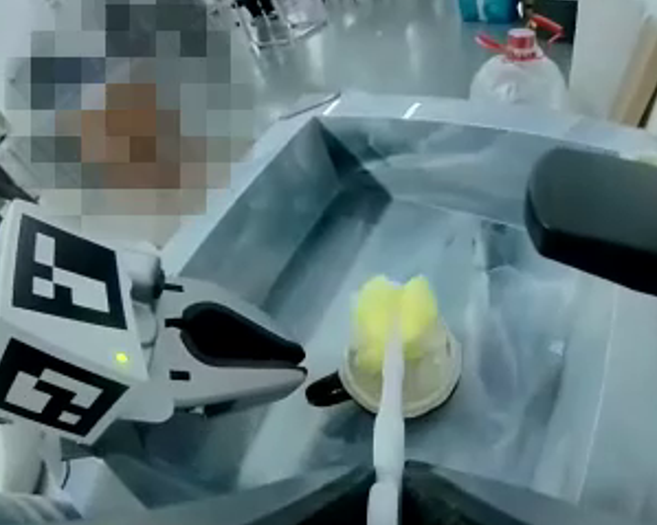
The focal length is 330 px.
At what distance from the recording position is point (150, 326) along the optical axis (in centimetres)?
16.8

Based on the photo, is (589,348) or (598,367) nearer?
(598,367)

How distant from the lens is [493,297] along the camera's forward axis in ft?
1.058

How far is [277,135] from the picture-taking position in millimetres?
394

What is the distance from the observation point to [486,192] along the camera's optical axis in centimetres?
35.4

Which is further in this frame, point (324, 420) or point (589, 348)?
point (324, 420)

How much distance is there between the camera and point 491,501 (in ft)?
0.206

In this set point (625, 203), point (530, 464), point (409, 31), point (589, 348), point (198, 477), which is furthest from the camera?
point (409, 31)

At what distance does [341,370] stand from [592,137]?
315 millimetres

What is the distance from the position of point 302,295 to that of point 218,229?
0.407 ft

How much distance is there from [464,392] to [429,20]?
9.601ft

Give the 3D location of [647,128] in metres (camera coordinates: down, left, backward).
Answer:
(-0.375, -0.785, -0.586)

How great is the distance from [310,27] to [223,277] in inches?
130.07

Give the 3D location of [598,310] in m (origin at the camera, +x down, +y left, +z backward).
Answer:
(0.032, -0.195, -0.189)

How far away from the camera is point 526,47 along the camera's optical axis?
0.636 meters

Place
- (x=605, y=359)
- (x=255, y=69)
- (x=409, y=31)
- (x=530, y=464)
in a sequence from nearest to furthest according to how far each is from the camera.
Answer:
1. (x=605, y=359)
2. (x=530, y=464)
3. (x=409, y=31)
4. (x=255, y=69)

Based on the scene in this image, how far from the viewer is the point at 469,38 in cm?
190.3

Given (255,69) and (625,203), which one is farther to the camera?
(255,69)

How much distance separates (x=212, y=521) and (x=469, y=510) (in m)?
0.060

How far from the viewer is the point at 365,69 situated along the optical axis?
1993 millimetres

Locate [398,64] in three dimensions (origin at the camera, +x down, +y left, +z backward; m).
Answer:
(-1.249, -0.397, -1.906)

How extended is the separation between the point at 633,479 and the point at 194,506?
0.193m

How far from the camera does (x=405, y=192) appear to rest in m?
0.426
